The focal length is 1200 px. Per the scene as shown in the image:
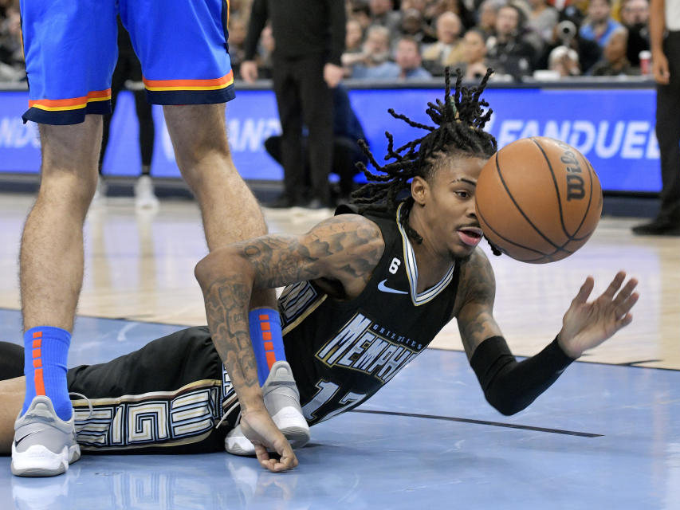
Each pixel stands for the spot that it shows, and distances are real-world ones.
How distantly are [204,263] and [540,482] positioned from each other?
948 mm

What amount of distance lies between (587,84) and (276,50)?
2.65 m

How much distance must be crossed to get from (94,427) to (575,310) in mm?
1264

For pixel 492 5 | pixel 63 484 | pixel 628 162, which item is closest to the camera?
pixel 63 484

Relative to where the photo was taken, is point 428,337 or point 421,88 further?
point 421,88

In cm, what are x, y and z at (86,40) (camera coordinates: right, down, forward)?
(-65, -55, 310)

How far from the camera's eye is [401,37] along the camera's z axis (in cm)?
1413

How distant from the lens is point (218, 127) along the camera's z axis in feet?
10.8

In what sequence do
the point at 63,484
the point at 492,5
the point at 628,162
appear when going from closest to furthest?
the point at 63,484
the point at 628,162
the point at 492,5

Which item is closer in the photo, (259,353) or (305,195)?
(259,353)

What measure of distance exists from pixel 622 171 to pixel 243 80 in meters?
4.17

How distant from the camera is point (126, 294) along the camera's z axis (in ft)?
19.8

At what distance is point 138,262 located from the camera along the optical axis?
736cm

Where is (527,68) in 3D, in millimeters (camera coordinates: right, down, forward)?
(1705, -1694, 10948)

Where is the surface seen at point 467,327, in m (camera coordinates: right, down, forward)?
(0.34, 0.20, 3.23)

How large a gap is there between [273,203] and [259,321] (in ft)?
26.9

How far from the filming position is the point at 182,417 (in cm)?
311

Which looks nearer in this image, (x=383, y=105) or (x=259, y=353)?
(x=259, y=353)

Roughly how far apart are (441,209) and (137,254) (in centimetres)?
499

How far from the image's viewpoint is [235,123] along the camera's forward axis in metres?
12.1

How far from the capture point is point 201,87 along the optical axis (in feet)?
10.4

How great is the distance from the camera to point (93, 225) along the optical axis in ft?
32.2

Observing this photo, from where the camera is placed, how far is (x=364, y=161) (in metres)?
10.7
